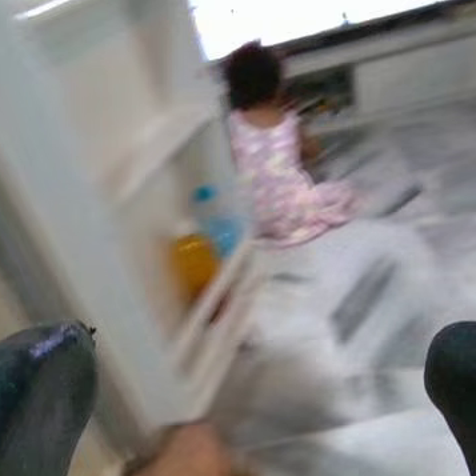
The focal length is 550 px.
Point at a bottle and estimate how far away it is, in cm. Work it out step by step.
Pixel: (220, 226)
Opposite edges: (197, 188), (235, 249)
Apparent size = √((235 − 197)² + (249 − 188)²) = 72 px
True size ≈ 11.8 cm
Distance from the camera = focal length × true size / apparent size = 550 × 11.8 / 72 = 90.1 cm
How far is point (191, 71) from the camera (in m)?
0.796
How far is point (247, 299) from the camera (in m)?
0.941
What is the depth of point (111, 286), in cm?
63.5
